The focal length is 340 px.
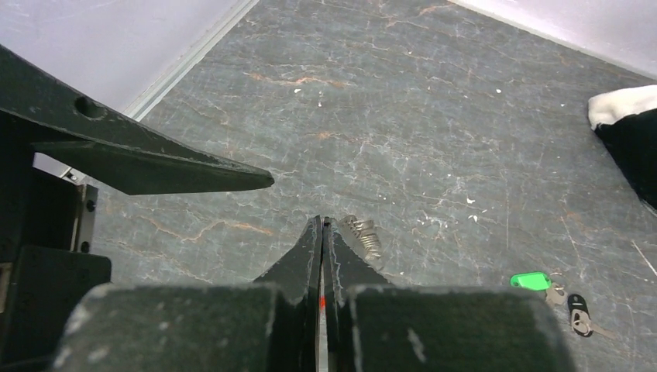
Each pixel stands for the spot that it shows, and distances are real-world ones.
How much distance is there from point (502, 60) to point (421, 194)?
289 millimetres

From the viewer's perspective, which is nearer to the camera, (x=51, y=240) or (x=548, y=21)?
(x=51, y=240)

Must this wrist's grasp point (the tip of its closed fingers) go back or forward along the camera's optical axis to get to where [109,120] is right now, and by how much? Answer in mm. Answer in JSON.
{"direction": "back", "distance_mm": 29}

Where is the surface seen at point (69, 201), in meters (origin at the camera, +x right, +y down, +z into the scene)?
(-0.117, 0.006, 0.150)

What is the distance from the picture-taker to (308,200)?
46.9 centimetres

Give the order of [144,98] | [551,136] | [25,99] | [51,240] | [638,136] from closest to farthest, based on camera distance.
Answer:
[25,99], [51,240], [638,136], [551,136], [144,98]

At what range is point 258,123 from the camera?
1.712ft

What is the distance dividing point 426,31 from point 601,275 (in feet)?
1.50

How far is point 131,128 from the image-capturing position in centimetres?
12.6

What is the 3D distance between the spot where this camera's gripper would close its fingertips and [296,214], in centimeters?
31.6

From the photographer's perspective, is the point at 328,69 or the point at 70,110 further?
the point at 328,69

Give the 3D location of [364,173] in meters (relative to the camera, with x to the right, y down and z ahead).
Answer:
(0.054, -0.020, 0.483)

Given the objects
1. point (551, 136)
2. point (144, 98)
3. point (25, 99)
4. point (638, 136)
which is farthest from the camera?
point (144, 98)

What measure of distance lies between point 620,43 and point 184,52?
29.60 inches

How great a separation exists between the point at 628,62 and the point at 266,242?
2.149 ft

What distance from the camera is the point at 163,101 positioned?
544 millimetres

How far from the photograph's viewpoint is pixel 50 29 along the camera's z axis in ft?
1.44

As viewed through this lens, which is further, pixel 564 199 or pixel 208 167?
pixel 564 199

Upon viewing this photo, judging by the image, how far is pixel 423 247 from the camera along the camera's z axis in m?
0.44

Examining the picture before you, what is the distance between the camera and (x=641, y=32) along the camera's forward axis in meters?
0.53

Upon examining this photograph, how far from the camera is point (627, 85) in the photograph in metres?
0.53

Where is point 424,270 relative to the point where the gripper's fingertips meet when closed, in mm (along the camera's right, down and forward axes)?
(127, 89, 278)

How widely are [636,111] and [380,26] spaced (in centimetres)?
40.0

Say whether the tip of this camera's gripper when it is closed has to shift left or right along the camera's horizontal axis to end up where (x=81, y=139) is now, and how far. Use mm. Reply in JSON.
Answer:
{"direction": "left", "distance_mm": 82}

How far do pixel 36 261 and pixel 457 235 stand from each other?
1.409ft

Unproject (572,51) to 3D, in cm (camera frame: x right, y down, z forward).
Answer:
(41.7, -23.0, 56.2)

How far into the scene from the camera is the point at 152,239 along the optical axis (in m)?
0.45
